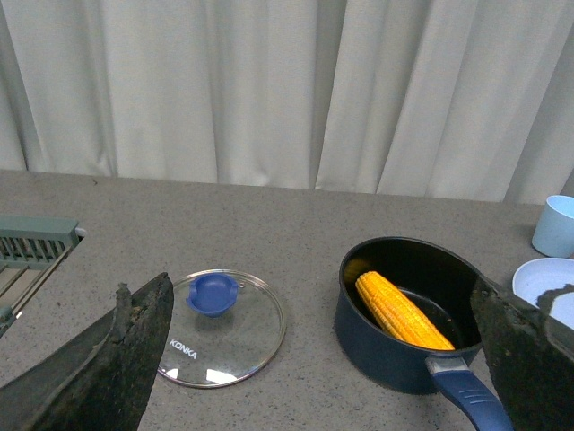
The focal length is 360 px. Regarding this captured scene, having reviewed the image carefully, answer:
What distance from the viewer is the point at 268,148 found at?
678 millimetres

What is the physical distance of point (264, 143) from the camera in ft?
2.210

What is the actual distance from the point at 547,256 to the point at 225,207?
21.83 inches

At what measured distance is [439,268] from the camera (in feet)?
1.454

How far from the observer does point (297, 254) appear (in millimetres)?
553

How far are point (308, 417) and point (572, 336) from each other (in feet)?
1.053

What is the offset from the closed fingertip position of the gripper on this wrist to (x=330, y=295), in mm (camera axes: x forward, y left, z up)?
(382, -49, -82)

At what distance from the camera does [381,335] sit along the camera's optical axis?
1.100 ft

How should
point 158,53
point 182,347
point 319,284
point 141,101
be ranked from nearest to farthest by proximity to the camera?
point 182,347
point 319,284
point 158,53
point 141,101

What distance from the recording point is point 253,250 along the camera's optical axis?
553mm

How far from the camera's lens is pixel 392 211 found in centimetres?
67.4

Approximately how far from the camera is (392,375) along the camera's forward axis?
0.358 m

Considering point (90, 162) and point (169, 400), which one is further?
point (90, 162)

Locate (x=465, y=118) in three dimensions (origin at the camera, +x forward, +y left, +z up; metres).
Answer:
(0.641, -0.322, 0.184)

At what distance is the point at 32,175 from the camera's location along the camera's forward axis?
2.329ft

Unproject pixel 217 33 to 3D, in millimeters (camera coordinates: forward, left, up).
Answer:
(576, 112, 304)

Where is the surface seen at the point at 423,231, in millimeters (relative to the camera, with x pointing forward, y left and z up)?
(627, -241, -17)

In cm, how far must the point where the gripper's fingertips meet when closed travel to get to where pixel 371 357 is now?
29.7

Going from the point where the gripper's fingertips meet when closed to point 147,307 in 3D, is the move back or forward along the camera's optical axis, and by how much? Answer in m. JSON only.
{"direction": "back", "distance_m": 0.021}

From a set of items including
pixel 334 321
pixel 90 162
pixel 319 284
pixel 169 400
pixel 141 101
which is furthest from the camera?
pixel 90 162

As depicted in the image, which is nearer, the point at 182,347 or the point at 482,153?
the point at 182,347

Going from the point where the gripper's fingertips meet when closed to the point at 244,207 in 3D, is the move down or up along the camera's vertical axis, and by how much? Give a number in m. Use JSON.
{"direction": "up", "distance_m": 0.043}

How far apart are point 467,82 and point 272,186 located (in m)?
0.396

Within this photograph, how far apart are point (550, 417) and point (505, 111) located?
68.6 cm

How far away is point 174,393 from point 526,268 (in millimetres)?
502

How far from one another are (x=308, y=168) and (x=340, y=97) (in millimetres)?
148

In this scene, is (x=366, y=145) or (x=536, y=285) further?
(x=366, y=145)
